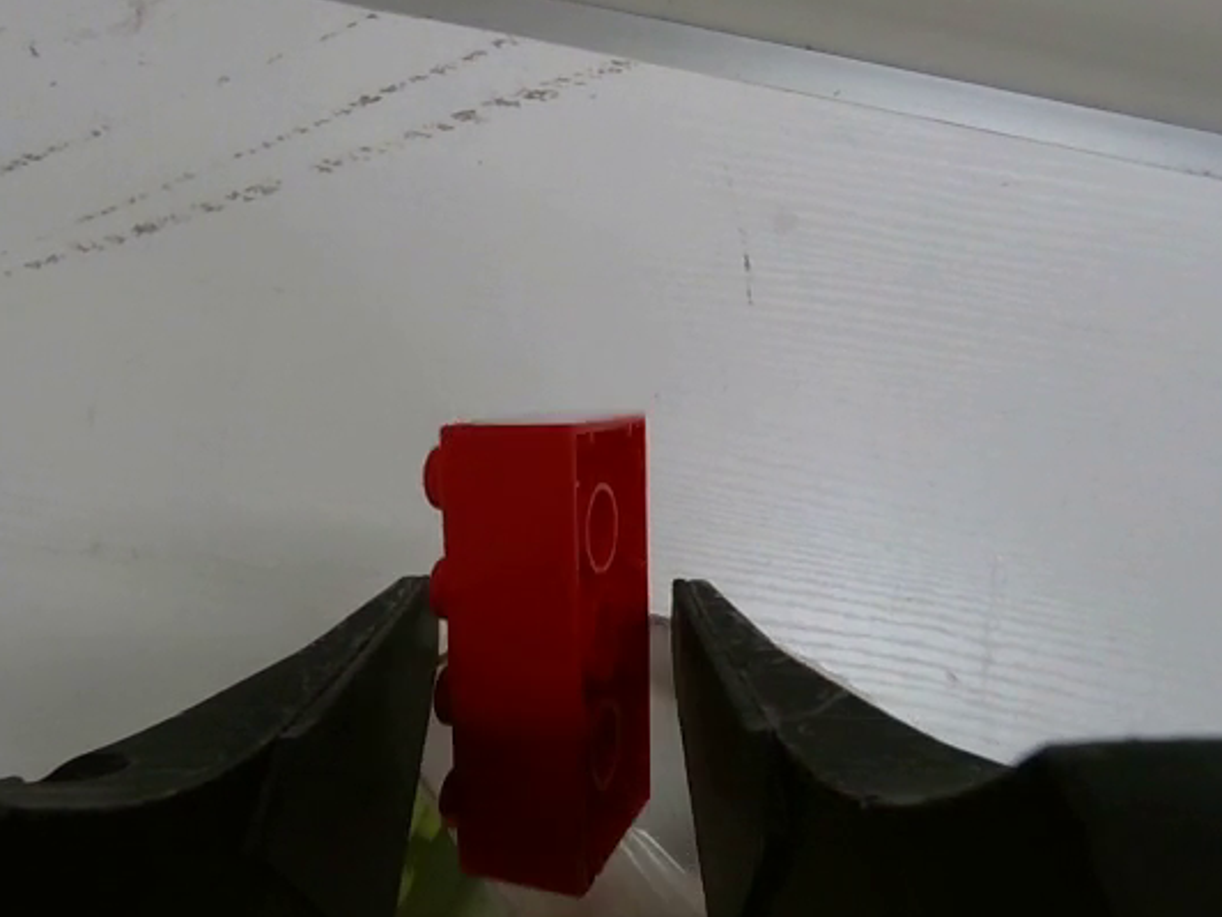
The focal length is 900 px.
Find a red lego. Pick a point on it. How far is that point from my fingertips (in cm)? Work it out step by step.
Where the fingertips would meet: at (547, 598), depth: about 14.9 cm
Red lego: at (538, 584), depth: about 13.2 cm
Forward = object depth - fingertip depth = 13.2 - 14.9 = -1.7 cm
Right of the fingertips: about -0.1 cm
Down from the fingertips: about -0.4 cm
Distance = sqrt(forward^2 + right^2 + down^2) = sqrt((-1.7)^2 + (-0.1)^2 + (-0.4)^2) = 1.7 cm
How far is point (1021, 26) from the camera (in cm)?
30.5
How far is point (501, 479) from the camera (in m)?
0.131
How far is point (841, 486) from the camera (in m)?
0.264
